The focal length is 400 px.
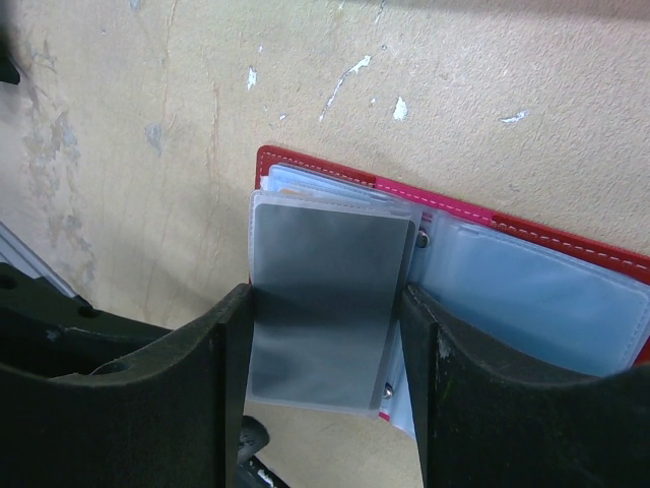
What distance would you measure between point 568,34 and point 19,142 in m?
0.408

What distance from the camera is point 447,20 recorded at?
11.8 cm

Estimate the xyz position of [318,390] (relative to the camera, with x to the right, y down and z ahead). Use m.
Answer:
(-0.005, 0.057, 0.162)

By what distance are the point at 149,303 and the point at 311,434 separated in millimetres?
151

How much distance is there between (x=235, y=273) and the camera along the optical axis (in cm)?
21.5

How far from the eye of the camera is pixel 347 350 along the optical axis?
0.154 m

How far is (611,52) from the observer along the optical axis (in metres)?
0.098

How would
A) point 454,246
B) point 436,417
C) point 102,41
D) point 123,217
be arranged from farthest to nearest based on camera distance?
1. point 123,217
2. point 102,41
3. point 454,246
4. point 436,417

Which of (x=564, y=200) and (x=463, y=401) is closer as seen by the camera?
(x=463, y=401)

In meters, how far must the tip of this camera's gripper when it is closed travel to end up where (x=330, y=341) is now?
0.019

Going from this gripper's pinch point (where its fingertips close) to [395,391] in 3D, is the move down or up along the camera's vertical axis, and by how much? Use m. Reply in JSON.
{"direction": "down", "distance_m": 0.043}

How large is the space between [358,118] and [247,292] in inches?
2.89

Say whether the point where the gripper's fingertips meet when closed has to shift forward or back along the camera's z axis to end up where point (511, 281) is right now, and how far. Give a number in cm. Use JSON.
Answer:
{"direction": "back", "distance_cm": 2.7}

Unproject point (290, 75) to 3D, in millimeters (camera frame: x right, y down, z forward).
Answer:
(-16, -69, 157)

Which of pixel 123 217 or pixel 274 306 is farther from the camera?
pixel 123 217

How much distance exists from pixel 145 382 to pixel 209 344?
0.031 m

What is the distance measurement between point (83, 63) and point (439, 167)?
236mm

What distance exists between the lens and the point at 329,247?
137 millimetres

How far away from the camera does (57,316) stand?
6.31 inches

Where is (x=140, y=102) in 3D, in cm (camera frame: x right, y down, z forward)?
(-10.6, -8.2, 22.0)

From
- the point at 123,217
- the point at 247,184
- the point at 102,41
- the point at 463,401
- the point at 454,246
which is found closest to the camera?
the point at 463,401

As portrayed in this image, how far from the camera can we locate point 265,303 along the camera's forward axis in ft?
0.482

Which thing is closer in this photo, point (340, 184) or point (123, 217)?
point (340, 184)

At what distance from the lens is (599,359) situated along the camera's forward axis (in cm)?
11.6

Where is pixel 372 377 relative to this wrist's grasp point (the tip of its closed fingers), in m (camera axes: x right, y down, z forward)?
(0.017, 0.035, 0.009)

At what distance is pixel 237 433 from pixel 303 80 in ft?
0.412

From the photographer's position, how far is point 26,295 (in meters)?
0.161
